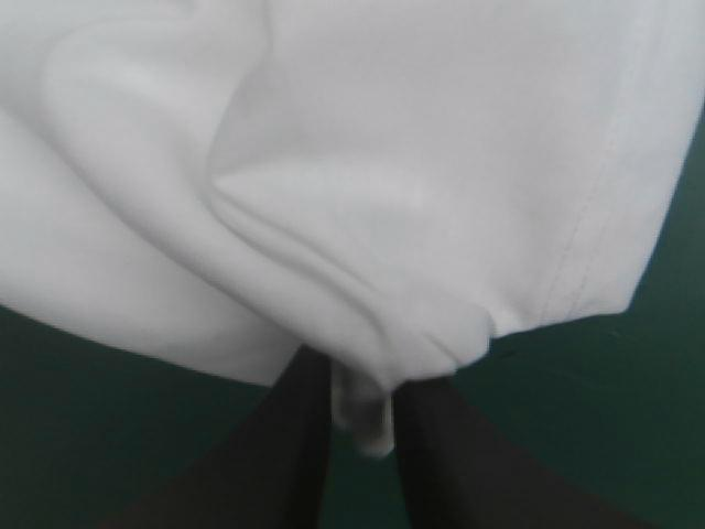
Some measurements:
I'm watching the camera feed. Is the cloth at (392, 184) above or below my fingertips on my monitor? Above.
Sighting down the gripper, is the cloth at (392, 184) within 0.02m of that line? No.
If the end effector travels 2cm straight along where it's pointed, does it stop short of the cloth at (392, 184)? No.
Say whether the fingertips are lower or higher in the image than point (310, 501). Higher.
